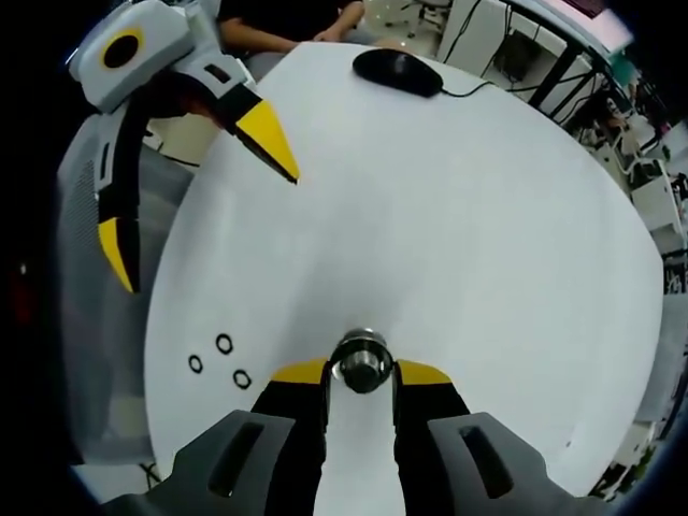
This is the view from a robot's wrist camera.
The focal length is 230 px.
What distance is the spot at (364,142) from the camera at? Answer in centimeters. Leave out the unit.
19.4

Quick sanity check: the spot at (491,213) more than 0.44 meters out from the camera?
no

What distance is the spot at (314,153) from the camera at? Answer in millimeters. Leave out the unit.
194

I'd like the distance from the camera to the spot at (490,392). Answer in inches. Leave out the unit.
6.1

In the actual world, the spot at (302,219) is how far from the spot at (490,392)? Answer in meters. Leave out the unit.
0.229

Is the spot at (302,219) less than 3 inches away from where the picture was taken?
no

